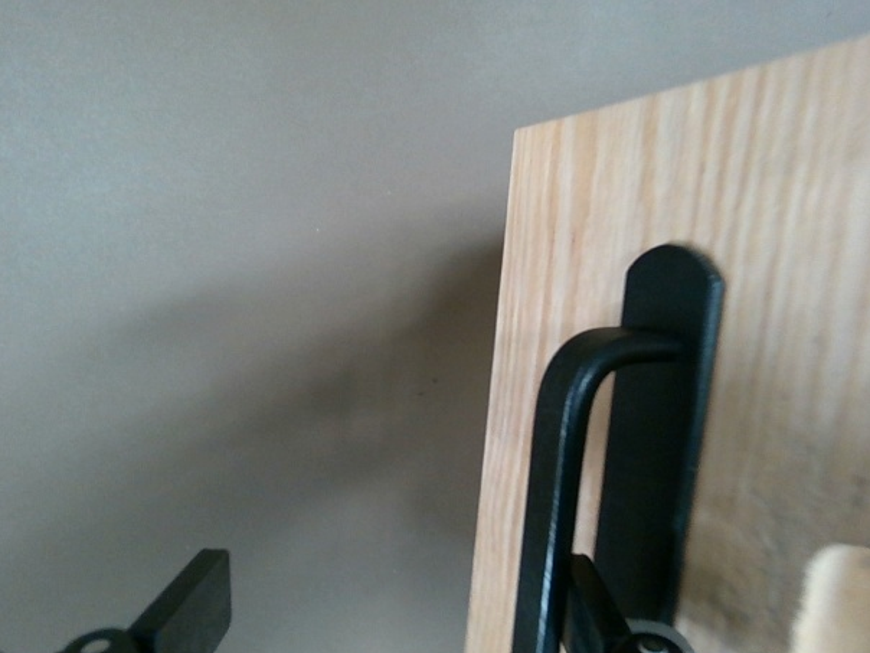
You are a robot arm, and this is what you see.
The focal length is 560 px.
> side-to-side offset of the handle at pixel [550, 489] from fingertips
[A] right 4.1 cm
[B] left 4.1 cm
A
